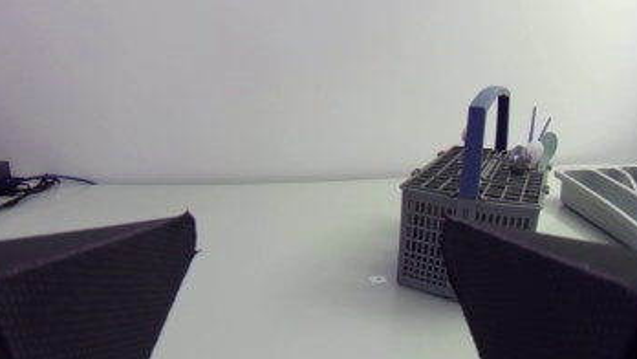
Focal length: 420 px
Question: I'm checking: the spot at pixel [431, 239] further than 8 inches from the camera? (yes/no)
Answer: yes

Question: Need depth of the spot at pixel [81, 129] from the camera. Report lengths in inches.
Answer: ~28.9 inches

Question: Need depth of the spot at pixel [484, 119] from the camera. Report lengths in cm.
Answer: ~35.9 centimeters

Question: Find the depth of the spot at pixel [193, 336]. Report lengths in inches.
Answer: ~14.4 inches

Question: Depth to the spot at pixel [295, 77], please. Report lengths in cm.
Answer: ~76.5 centimeters

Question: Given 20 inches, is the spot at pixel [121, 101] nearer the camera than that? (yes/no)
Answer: no

